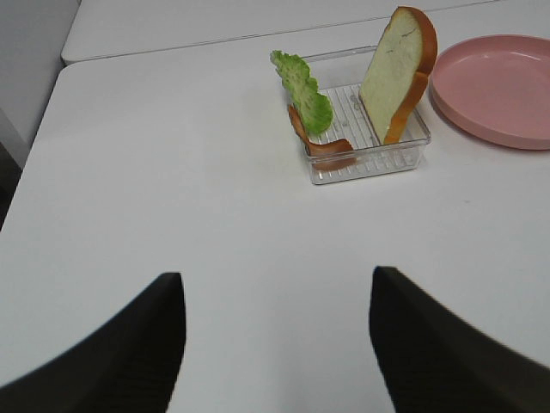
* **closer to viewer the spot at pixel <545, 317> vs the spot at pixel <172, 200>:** the spot at pixel <545, 317>
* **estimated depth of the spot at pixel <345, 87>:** 23 inches
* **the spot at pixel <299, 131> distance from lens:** 18 inches
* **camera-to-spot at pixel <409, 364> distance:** 4 inches
